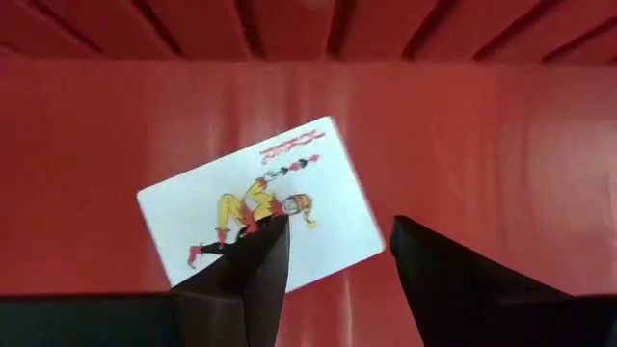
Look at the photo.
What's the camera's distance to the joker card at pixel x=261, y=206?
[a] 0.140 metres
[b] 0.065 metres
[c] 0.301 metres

a

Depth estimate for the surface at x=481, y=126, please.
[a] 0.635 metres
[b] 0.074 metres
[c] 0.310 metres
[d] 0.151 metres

d

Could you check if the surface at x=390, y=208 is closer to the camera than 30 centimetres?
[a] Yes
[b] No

a

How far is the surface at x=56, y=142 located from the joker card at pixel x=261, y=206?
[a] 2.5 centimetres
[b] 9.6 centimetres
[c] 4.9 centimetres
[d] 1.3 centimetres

b

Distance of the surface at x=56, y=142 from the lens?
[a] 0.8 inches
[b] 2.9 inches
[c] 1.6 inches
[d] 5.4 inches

d

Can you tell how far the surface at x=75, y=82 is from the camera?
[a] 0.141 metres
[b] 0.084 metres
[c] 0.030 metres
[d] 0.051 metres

a

